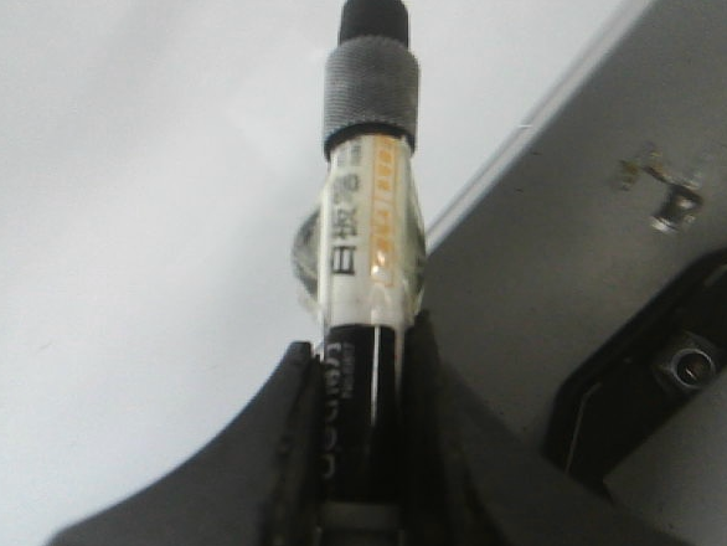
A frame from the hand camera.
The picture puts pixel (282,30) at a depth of 0.26 meters.
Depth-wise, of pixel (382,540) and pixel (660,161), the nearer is pixel (382,540).
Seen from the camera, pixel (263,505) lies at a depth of 0.07 meters.
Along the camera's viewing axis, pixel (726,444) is 0.67 meters out.
